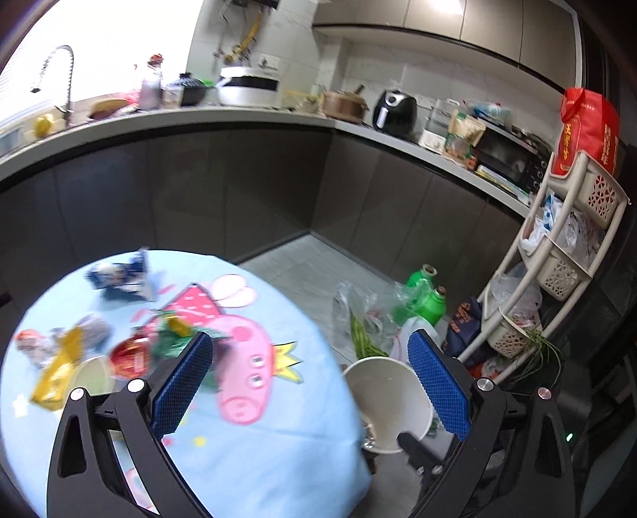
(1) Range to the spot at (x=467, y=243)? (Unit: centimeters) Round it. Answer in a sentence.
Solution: I'd say 103 centimeters.
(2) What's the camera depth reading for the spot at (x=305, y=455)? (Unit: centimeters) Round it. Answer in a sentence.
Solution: That's 20 centimeters.
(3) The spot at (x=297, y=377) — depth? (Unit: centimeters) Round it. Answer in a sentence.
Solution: I'd estimate 28 centimeters.
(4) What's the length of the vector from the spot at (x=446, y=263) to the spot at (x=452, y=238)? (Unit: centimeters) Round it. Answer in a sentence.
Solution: It comes to 14 centimeters.
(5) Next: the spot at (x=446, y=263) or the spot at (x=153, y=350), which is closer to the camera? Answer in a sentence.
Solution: The spot at (x=153, y=350) sits closer.
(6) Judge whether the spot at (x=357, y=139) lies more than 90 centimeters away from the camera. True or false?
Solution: true
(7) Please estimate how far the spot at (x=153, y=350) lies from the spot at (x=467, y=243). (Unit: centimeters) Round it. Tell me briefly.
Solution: 126 centimeters
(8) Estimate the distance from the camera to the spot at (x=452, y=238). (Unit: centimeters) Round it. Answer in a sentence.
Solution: I'd estimate 108 centimeters.
